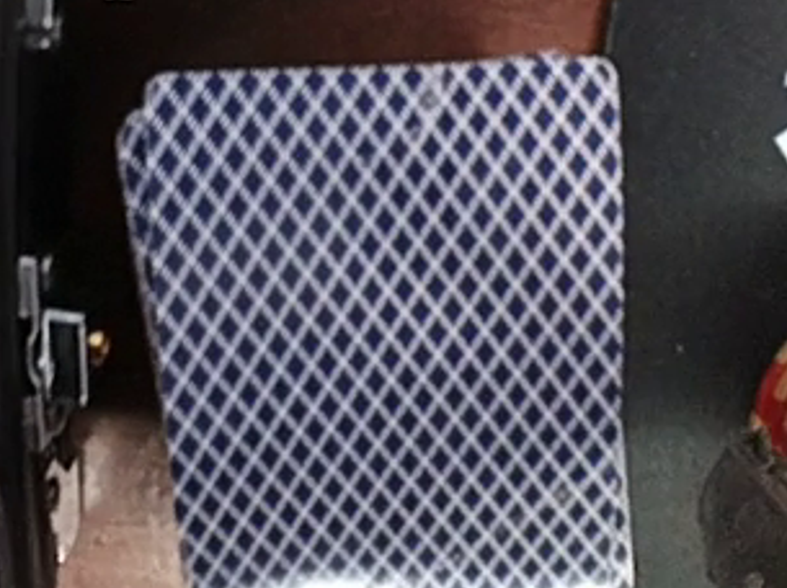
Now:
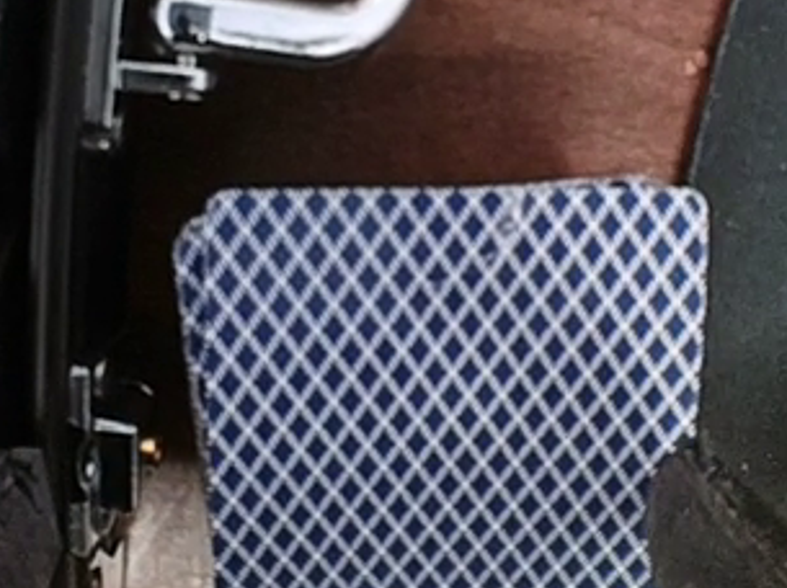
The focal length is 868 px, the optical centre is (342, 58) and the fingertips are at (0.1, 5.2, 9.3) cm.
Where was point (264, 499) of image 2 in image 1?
[214, 377]
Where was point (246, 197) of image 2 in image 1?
[182, 79]
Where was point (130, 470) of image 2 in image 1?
[79, 364]
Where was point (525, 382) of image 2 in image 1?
[455, 252]
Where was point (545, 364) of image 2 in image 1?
[473, 233]
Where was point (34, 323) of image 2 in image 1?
out of view
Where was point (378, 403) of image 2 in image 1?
[317, 277]
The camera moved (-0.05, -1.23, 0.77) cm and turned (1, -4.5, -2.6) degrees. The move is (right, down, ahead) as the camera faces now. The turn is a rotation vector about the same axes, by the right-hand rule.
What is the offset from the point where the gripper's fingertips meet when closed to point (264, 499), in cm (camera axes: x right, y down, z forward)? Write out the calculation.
Same point in image 1: (214, 377)
Lens distortion: too large to triangulate
Depth: about 9.6 cm
Right of the camera: about -1.0 cm
Down from the camera: about 5.4 cm
From the fingertips = (right, down, depth) - fingertips = (-1.0, 5.4, 9.6) - (0.1, 5.2, 9.3) = (-1.1, 0.2, 0.3) cm
Between the fingers? yes
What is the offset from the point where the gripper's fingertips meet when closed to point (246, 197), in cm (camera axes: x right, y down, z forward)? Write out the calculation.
Same point in image 1: (182, 79)
Lens distortion: small
Corrected for the turn = (182, 79) rotated by (-1, 4.5, 2.6) degrees = (250, 88)
Parallax in y = 88 - 197 = -109 px
Pixels from centre = 88 - 58 = 30 px
Depth = (focal length * move down - pixels from centre * move ahead) / parallax = (868 * (-1.23) - 30 * 0.77) / (-109) = (-1067.64 - 23.1) / (-109) = -1090.74 / (-109) = 10.0 cm
Right of the camera = (x - centre x) * depth / focal length = (246 - 342) * 10.0 / 868 = -1.1 cm
Down from the camera = (y - centre y) * depth / focal length = (197 - 58) * 10.0 / 868 = 1.6 cm
From the fingertips = (right, down, depth) - fingertips = (-1.1, 1.6, 10.0) - (0.1, 5.2, 9.3) = (-1.2, -3.6, 0.7) cm
Between the fingers? no
